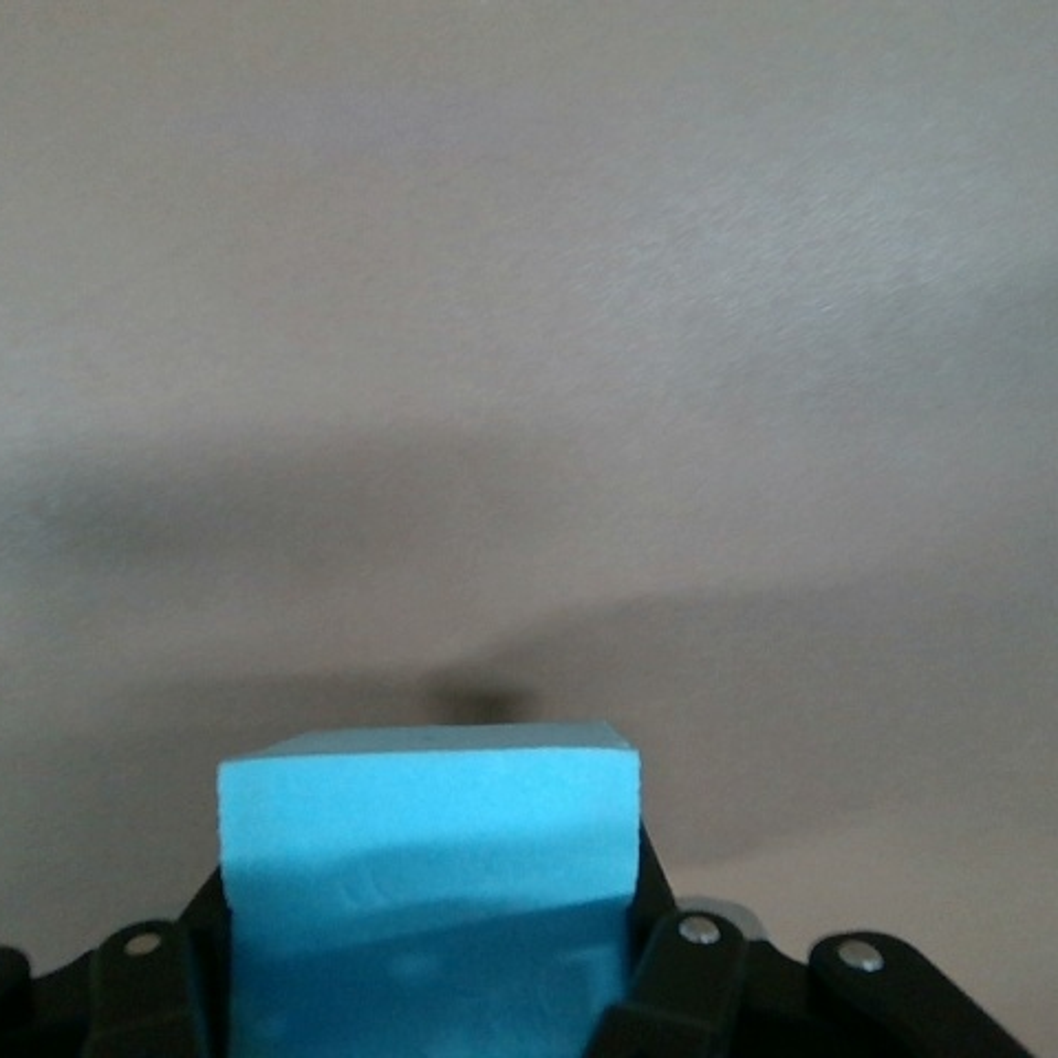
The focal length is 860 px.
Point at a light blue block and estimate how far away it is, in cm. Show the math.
Location: (433, 880)
Edge pixels: (225, 890), (633, 890)
Size in the image = 633 - 225 = 408 px
Real size: about 5.9 cm
Distance = focal length * real size / size in the image = 860 * 5.9 / 408 = 12.4 cm
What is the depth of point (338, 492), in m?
0.208
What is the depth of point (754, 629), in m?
0.215
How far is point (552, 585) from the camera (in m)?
0.213
